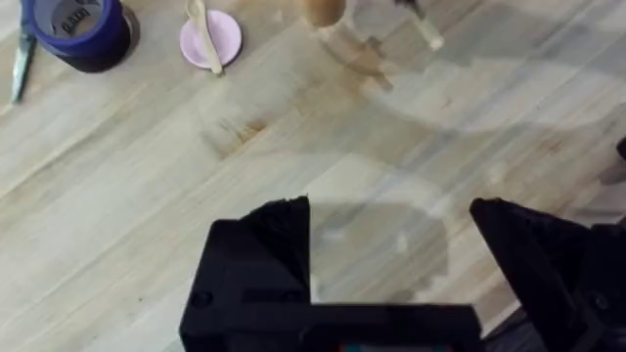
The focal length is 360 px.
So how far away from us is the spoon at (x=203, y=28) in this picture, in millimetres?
456 mm
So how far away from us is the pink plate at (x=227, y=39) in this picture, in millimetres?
461 mm
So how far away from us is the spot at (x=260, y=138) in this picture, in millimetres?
450 mm
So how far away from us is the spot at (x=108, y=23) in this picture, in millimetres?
403 mm
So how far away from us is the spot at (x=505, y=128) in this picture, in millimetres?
444 mm
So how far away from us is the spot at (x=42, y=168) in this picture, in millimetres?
451 mm
